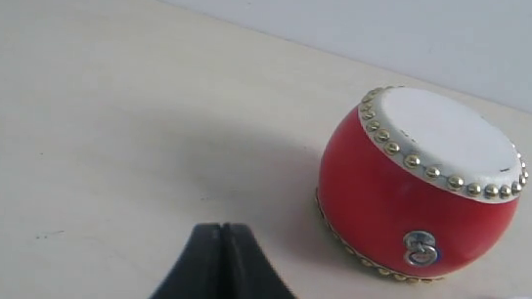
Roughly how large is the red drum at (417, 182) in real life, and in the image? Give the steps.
Physical size ≈ 13.9 cm
Edge pixels: (359, 258), (473, 111)
Size in the image = √((473 − 359)² + (258 − 111)²) = 186 px
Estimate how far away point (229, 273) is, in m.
0.092
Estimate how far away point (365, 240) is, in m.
0.336
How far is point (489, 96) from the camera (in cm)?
65.3
